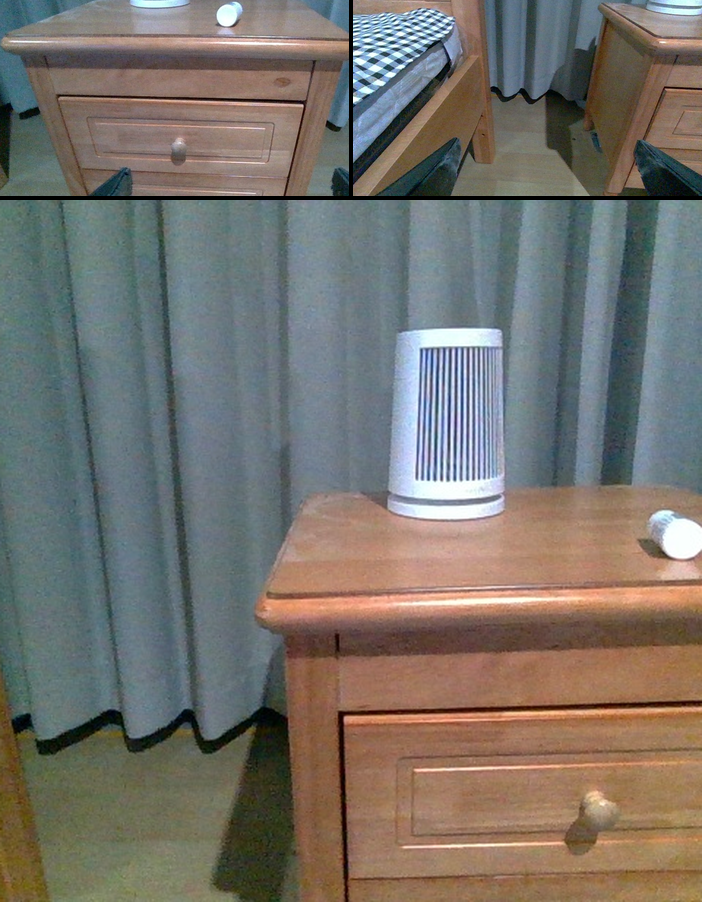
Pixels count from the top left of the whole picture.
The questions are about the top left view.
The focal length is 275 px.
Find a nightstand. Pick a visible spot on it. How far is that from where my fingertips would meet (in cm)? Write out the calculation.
Where the fingertips would meet: pixel (229, 178), depth ≈ 10.0 cm
Nightstand: pixel (180, 86), depth ≈ 40.0 cm
Forward = object depth − fingertip depth = 40.0 − 10.0 = 30.0 cm
Right of the fingertips ≈ -4.8 cm
Down from the fingertips ≈ -6.6 cm
Total distance = √(forward² + right² + down²) = √(30.0² + (-4.8)² + (-6.6)²) = 31.1 cm
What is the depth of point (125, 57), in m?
0.381
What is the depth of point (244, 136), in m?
0.440
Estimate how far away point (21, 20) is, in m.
1.016
